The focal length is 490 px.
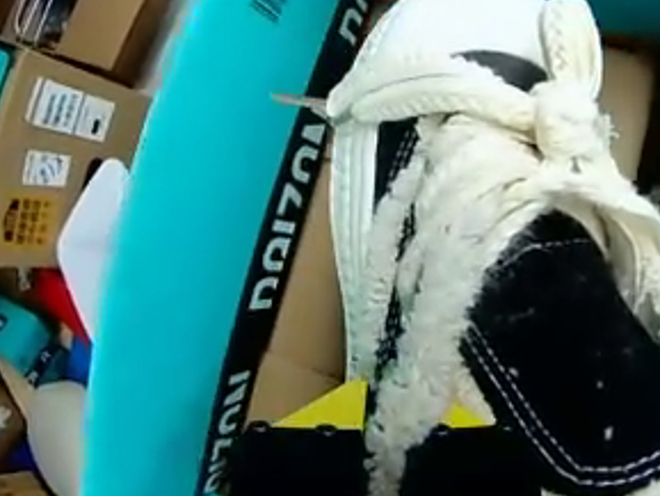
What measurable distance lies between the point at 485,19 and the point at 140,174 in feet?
0.425

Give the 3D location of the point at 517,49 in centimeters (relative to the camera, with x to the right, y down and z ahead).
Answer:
(5.1, -5.4, 11.7)

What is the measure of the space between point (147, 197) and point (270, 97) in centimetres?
7.6

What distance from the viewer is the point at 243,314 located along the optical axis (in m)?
0.251

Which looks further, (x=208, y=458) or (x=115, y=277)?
(x=208, y=458)

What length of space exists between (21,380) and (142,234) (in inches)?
48.00

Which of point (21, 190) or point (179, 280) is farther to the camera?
point (21, 190)

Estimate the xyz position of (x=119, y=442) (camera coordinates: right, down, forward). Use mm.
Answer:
(-97, 90, 194)

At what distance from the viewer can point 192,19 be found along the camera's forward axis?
6.42 inches

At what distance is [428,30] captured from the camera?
0.123 metres

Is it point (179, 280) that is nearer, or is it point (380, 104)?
point (380, 104)

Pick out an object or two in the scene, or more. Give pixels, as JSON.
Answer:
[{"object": "shoe", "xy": [517, 195]}]

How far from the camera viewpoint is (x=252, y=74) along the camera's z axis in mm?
199

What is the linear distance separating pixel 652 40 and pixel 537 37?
6.35 inches

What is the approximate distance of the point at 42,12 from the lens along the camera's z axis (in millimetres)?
1135

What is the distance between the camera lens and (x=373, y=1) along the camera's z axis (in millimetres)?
257

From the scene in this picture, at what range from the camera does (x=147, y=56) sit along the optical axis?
1373mm

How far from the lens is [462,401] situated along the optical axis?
101 millimetres
